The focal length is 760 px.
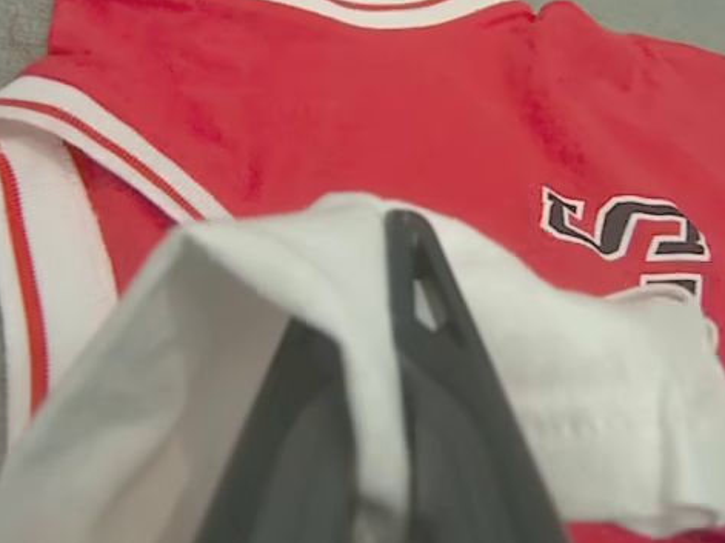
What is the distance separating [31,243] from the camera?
0.550 feet

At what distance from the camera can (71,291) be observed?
0.544ft

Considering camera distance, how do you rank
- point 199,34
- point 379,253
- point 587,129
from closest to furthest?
point 379,253 < point 199,34 < point 587,129

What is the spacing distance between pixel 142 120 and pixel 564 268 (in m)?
0.129

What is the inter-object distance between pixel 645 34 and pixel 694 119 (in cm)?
6.8

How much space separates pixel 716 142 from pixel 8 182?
0.264m

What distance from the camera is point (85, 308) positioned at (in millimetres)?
165

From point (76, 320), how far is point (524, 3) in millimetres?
223

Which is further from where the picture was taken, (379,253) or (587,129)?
(587,129)

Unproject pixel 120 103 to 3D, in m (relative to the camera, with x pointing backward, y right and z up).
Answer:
(-0.190, -0.063, 0.044)

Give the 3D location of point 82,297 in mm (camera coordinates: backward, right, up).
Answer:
(-166, -62, -6)

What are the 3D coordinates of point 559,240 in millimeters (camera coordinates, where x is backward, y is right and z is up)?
(-232, 61, 10)

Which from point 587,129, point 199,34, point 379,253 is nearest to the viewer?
point 379,253

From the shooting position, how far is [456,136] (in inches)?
9.33

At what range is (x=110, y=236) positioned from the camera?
6.95 inches

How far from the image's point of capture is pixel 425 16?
0.888 feet

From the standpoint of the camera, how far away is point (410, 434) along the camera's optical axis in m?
0.075

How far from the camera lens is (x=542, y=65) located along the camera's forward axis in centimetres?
27.2

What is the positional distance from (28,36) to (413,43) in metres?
0.125

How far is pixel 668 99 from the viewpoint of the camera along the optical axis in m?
0.304

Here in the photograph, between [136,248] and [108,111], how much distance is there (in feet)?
0.128
